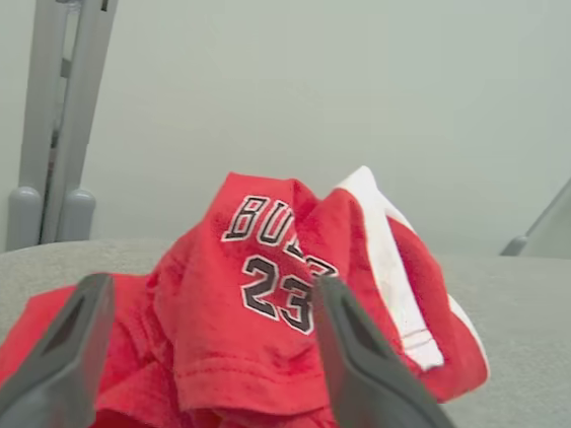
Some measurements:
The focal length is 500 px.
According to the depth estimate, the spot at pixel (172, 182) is 693 mm from the camera.
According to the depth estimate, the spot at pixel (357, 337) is 95 mm from the camera.
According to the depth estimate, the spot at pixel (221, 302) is 200 mm from the camera.
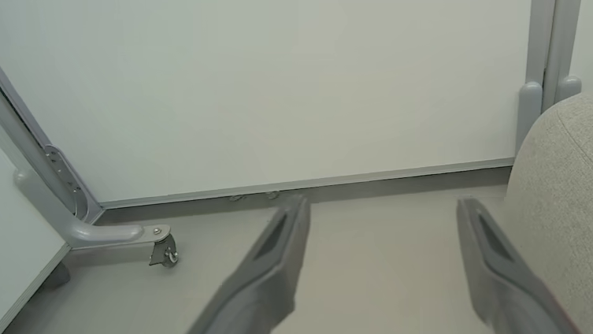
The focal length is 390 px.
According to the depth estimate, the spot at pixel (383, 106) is 706 mm from the camera.
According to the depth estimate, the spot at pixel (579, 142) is 326 mm from the camera.
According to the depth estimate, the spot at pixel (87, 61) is 768 mm from the camera.
